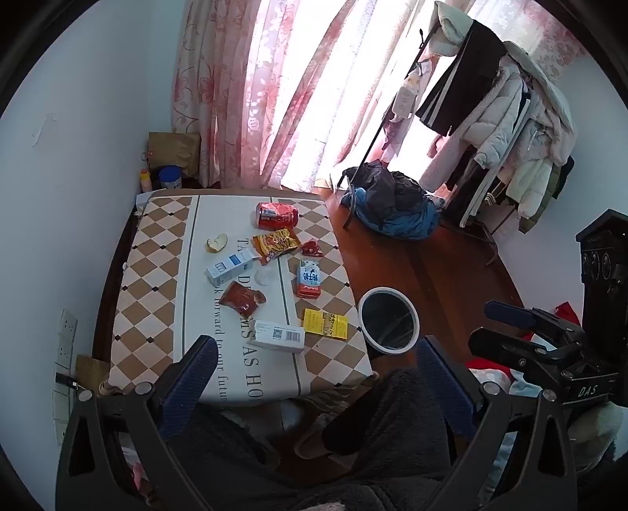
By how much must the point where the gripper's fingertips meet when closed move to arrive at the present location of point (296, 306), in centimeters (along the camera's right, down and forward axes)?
(-4.2, 5.4, 40.1)

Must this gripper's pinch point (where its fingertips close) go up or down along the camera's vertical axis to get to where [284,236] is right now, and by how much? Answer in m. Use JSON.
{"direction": "up", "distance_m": 0.111}

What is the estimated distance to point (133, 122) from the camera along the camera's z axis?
719mm

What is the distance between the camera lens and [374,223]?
4.305ft

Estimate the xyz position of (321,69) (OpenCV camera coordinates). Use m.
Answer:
(0.023, -0.791, 0.733)

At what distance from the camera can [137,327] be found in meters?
0.39

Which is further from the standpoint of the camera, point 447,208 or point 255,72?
point 447,208

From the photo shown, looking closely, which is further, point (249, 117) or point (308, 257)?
point (249, 117)

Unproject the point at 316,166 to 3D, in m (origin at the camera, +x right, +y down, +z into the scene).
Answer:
(0.008, -0.542, 1.236)

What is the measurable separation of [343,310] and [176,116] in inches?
46.58

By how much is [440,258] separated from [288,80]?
1.40 meters

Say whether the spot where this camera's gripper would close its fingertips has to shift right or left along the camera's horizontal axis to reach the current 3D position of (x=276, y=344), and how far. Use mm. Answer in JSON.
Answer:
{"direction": "left", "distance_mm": 77}

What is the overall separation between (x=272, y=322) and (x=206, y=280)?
18.0cm

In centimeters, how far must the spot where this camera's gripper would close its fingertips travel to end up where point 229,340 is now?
37.5

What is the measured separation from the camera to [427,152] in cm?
138.3

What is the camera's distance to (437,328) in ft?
3.79

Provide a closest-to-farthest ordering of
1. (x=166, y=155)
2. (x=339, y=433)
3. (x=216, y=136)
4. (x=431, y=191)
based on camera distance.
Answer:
(x=339, y=433)
(x=216, y=136)
(x=166, y=155)
(x=431, y=191)

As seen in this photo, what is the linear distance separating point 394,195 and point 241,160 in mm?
829

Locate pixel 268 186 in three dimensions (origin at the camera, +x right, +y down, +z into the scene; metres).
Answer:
(-0.264, -0.446, 1.276)

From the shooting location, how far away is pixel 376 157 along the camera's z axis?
1311mm

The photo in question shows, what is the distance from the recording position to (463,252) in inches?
64.58

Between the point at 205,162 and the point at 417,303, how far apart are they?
4.339ft

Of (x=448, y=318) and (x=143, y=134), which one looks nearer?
(x=143, y=134)

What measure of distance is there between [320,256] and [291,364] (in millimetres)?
290

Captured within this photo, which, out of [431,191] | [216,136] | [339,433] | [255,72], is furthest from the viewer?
[431,191]

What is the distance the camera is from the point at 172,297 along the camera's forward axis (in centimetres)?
45.3

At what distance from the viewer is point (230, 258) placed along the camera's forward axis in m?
0.53
